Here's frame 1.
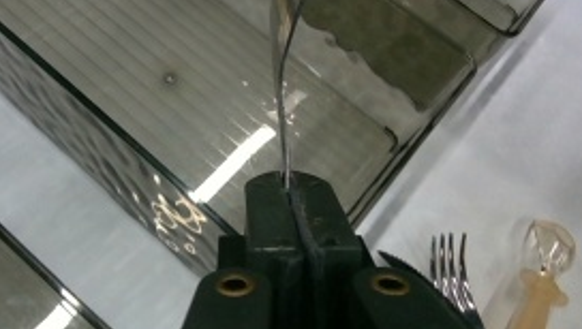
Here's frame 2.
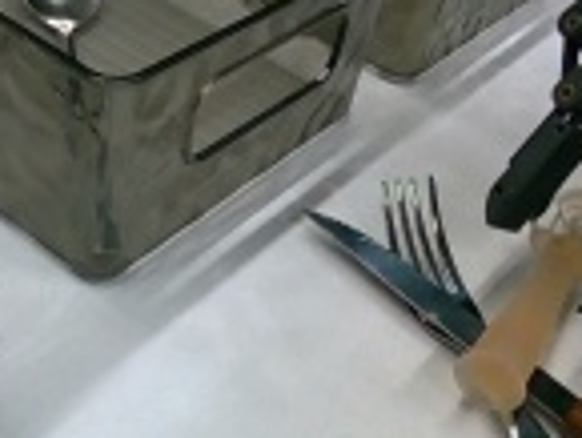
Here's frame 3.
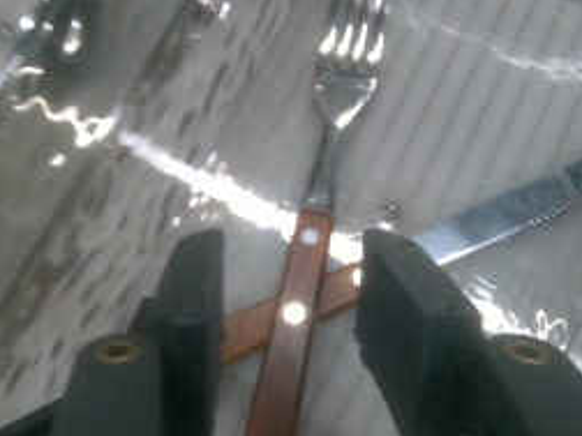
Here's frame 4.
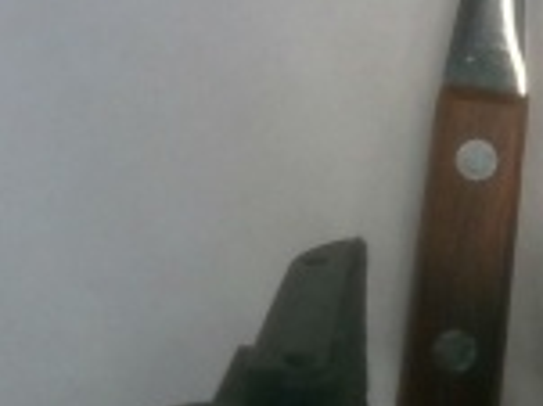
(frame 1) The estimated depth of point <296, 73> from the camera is 30 cm.
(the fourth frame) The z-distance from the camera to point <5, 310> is 13 cm.
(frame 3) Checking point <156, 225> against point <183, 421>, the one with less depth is point <183, 421>.
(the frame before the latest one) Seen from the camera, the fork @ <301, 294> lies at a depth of 17 cm.
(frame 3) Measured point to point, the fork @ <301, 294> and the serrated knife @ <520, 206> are 9 cm apart.
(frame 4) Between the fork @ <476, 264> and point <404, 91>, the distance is 3 cm.
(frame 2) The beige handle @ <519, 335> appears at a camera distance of 26 cm.
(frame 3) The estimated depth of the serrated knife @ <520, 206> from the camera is 20 cm.
